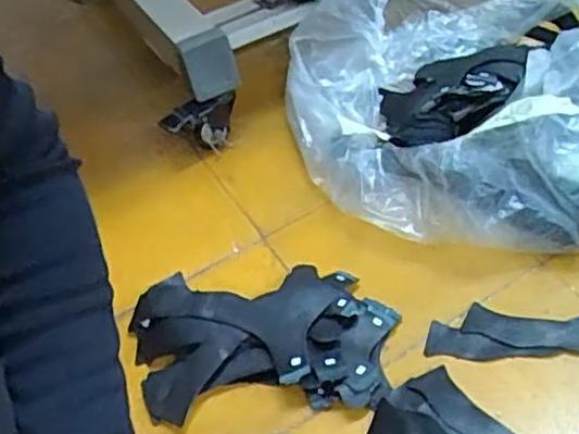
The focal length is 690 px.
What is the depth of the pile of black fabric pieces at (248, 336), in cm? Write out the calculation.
Edge pixels: (136, 350), (398, 324)
True size ≈ 23.4 cm
Size in pixels = sqrt((398 - 136)^2 + (350 - 324)^2) = 263 px
Distance from the camera = focal length * true size / size in pixels = 690 * 23.4 / 263 = 61.4 cm
